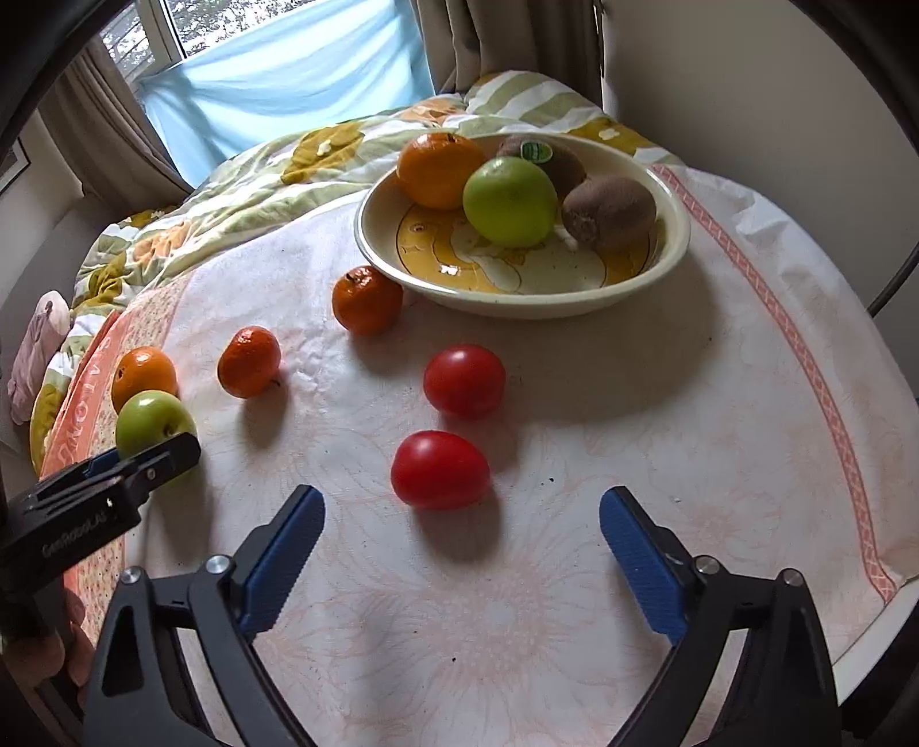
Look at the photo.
- depth of the green kiwi sticker
Report lengths in mm.
- approximately 184 mm
- What's the minimum gripper opening that fits around the red tomato at [438, 470]? Report lengths in mm.
- approximately 35 mm
- At what distance from the camera does the green apple at [509, 198] appear? Report lengths in mm.
- approximately 158 mm
- i need the depth for the bowl
Report lengths in mm.
- approximately 176 mm
